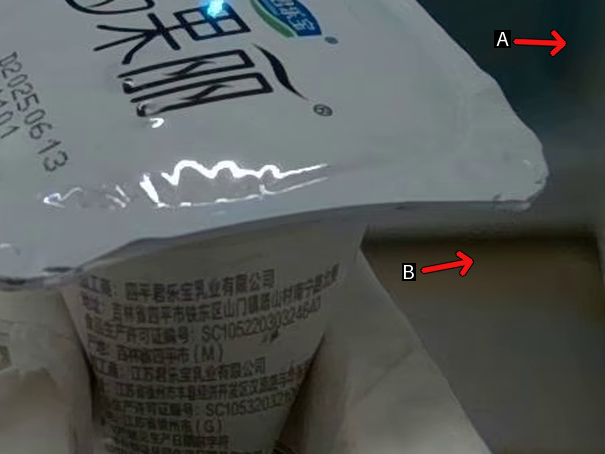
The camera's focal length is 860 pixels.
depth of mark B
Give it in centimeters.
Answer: 44.3
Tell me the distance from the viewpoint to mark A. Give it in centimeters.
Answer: 44.9
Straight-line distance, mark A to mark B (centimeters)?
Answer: 11.0
